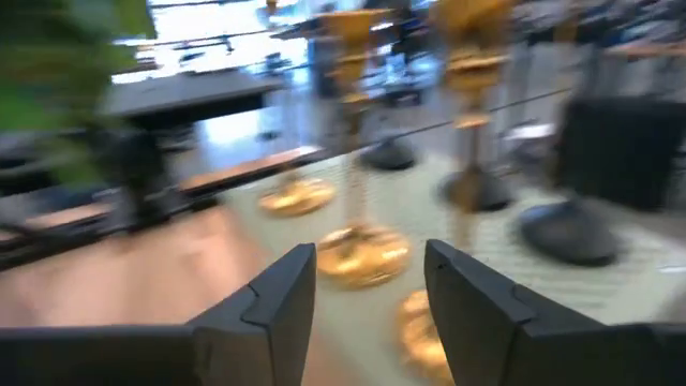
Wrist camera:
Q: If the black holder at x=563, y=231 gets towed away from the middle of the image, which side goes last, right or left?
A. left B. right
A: A
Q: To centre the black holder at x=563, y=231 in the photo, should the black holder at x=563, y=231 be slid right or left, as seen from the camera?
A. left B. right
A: A
